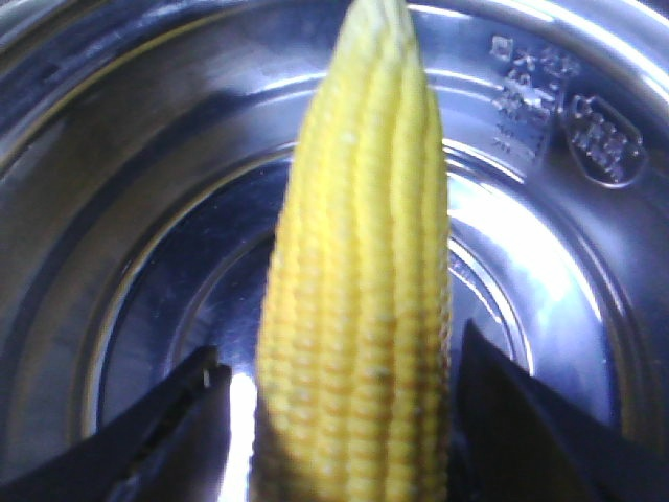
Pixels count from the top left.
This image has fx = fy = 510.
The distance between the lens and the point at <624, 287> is 152 mm.
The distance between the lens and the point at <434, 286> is 105 mm.
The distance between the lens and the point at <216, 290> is 204 mm.
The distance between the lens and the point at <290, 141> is 205 mm.
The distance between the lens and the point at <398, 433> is 95 mm.
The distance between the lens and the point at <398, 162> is 106 mm.
